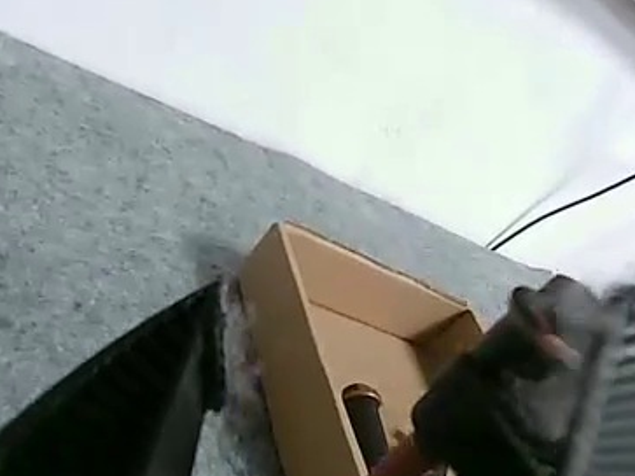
the point at [558, 265] z-depth: 81.9 centimeters
the cardboard box at [305, 321] camera distance: 35.5 centimeters
the point at [263, 284] observed depth: 39.6 centimeters
the point at [588, 77] depth (from camera): 65.7 centimeters
the point at [480, 245] camera depth: 74.7 centimeters
the point at [244, 207] camera distance: 48.6 centimeters
